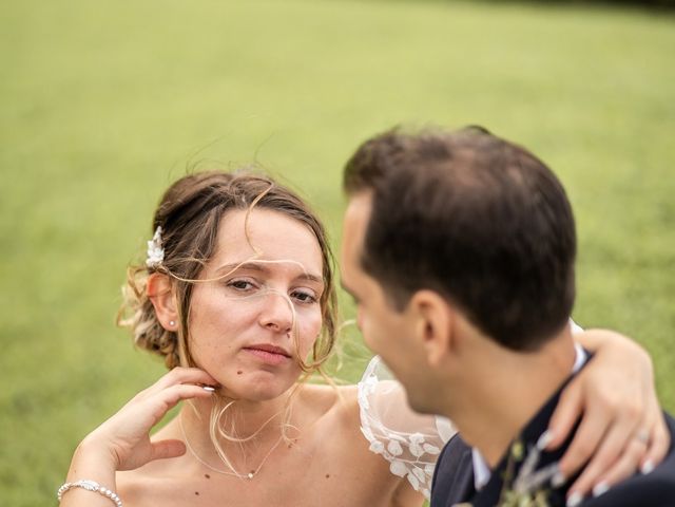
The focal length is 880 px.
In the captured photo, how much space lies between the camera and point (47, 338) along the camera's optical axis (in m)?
8.16

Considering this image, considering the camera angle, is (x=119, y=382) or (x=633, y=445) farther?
(x=119, y=382)

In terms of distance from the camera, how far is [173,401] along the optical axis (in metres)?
3.35

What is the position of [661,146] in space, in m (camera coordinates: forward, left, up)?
(11.20, -4.11, 1.36)

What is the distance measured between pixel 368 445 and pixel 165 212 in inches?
52.4

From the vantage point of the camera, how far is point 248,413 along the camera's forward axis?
3680mm

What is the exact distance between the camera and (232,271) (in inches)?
134

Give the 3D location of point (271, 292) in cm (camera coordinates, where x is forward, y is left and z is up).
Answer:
(338, 25, -15)

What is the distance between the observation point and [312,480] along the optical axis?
378 cm

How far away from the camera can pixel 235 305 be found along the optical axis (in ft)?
11.0

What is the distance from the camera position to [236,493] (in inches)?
146

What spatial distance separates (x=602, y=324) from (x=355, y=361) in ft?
8.63

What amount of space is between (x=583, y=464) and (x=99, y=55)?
1846 centimetres

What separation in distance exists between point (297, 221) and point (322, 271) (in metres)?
0.23

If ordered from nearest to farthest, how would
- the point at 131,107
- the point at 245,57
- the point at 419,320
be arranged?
the point at 419,320 → the point at 131,107 → the point at 245,57

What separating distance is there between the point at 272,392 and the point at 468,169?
1557 millimetres

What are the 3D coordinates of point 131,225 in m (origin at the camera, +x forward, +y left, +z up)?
(10.55, 2.46, 0.33)

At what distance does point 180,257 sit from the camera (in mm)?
3621

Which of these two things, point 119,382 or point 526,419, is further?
point 119,382

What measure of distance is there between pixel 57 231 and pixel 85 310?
86.9 inches

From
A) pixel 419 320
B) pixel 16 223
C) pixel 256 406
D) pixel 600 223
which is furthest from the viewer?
pixel 16 223

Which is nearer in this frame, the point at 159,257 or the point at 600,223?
the point at 159,257

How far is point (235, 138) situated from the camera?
13.4 meters
